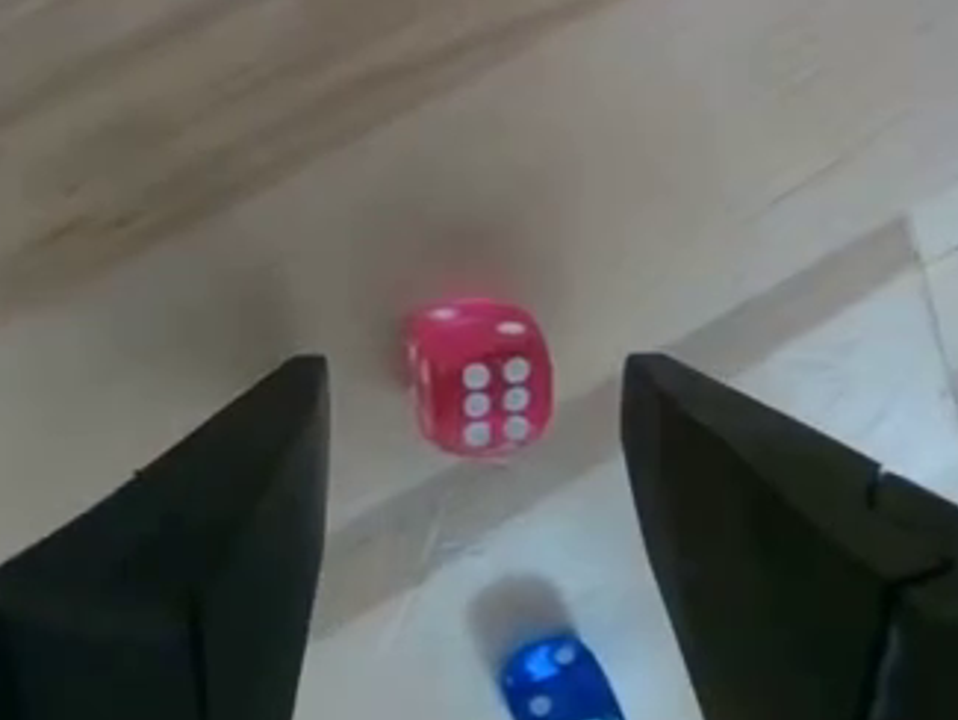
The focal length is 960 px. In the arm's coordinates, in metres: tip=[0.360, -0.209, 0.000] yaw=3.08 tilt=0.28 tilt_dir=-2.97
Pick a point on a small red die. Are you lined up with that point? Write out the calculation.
Small red die: pixel (479, 379)
Going straight down, the gripper lands at: (489, 391)
Gap right in the picture ≈ -0.002 m
Gap up in the picture ≈ 0.004 m
Picture right, in the arm's axes = (cos(yaw), sin(yaw)) = (cos(3.08), sin(3.08)) = (-0.998, 0.062)
Picture up, in the arm's axes = (-sin(yaw), cos(yaw)) = (-0.062, -0.998)
Move = gap right × picture right + gap up × picture up = -0.002 × (-0.998, 0.062) + 0.004 × (-0.062, -0.998) = (0.002, -0.004) m
Goal = tip + move = (0.360, -0.209) + (0.002, -0.004) = (0.362, -0.213) m
Distance to move = √(0.002² + (-0.004)²) = 0.004 m
Lined up (within 0.02 m)? 0.004 < 0.02, so yes
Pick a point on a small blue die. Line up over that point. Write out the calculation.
Small blue die: pixel (549, 689)
Going straight down, the gripper lands at: (489, 391)
Gap right in the picture ≈ 0.011 m
Gap up in the picture ≈ -0.045 m
Picture right, in the arm's axes = (cos(yaw), sin(yaw)) = (cos(3.08), sin(3.08)) = (-0.998, 0.062)
Picture up, in the arm's axes = (-sin(yaw), cos(yaw)) = (-0.062, -0.998)
Move = gap right × picture right + gap up × picture up = 0.011 × (-0.998, 0.062) + (-0.045) × (-0.062, -0.998) = (-0.008, 0.046) m
Goal = tip + move = (0.360, -0.209) + (-0.008, 0.046) = (0.352, -0.163) m
Distance to move = √((-0.008)² + 0.046²) = 0.047 m
Lined up before the move (within 0.02 m)? 0.047 ≥ 0.02, so no
